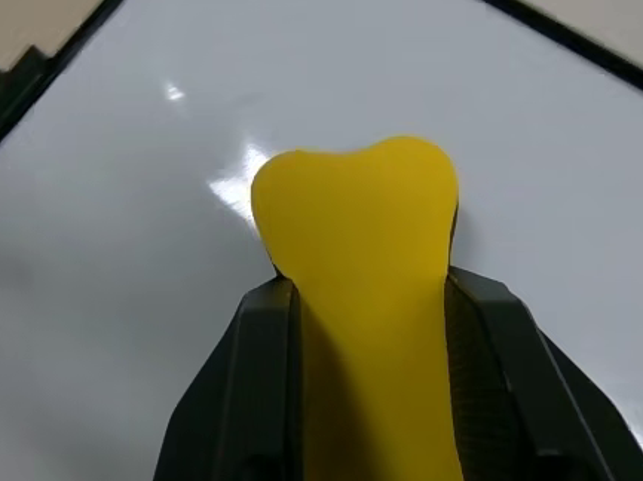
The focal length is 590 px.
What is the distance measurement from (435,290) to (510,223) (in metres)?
0.030

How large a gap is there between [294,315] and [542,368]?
0.035 m

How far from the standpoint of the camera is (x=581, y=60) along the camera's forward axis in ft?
0.416

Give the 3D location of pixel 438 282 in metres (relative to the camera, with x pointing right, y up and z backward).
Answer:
(0.019, -0.007, -0.097)

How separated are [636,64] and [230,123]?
0.290ft

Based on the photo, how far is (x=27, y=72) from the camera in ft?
0.456

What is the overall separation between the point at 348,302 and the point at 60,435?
0.223 ft

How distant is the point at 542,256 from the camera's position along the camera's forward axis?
115 millimetres

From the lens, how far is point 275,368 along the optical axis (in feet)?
0.228

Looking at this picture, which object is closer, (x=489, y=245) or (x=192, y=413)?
(x=192, y=413)

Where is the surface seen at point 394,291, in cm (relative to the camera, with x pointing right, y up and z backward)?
(1.2, -0.8, -9.5)

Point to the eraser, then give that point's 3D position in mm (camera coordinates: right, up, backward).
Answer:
(364,330), at (7, -14, -94)

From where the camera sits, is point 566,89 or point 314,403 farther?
point 566,89

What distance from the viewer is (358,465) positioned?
0.306 ft

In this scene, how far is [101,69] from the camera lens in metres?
0.136

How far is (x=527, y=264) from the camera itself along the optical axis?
11.5cm

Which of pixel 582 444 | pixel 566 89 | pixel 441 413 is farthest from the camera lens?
pixel 566 89

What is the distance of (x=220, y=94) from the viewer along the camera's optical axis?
0.430 feet
